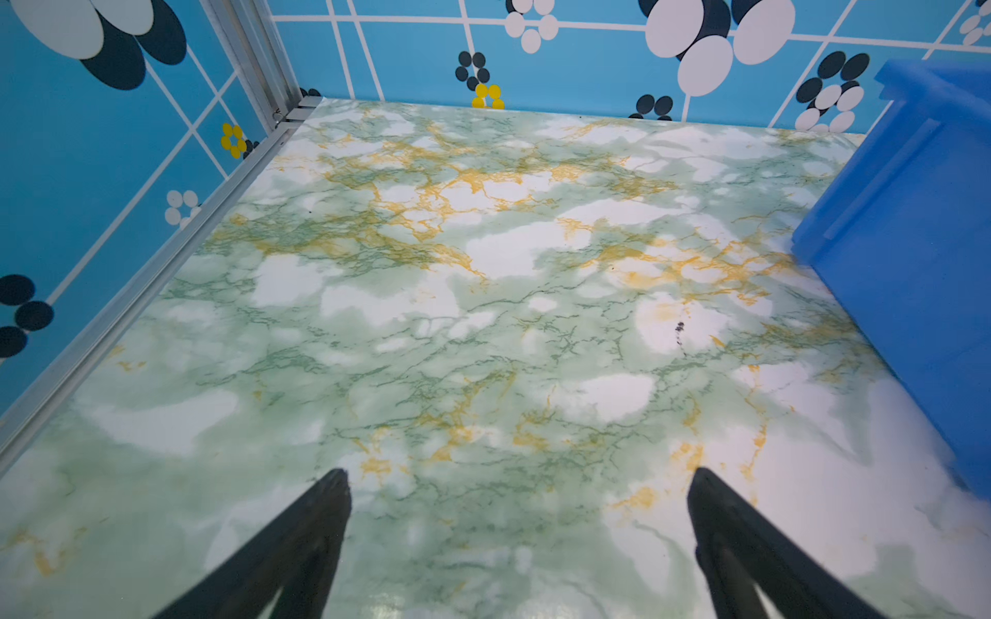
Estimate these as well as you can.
<question>How far must I translate sideways so my jaws align with the blue bin at x=893, y=237?</question>
<answer>For the blue bin at x=893, y=237: 0.218 meters right.</answer>
<question>Vertically, in the tool's frame, how far is it from the tool tip's line to the blue bin at x=893, y=237?</question>
<answer>The blue bin at x=893, y=237 is 0.026 meters up.</answer>
<question>After going 0.17 meters forward, am I still short of the blue bin at x=893, y=237? Write 1 for yes and 0 for no.</question>
<answer>0</answer>
